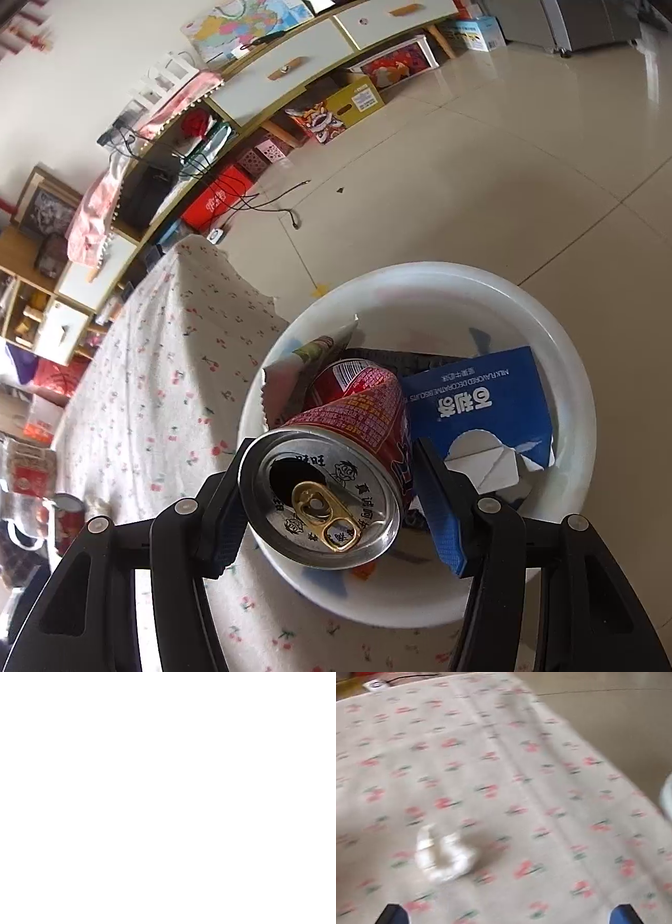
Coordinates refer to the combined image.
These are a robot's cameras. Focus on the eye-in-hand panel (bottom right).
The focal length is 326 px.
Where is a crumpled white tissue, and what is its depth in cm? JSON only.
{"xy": [445, 854], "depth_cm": 21.6}
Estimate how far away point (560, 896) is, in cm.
22.2
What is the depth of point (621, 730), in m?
0.954
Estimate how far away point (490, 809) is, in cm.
26.5
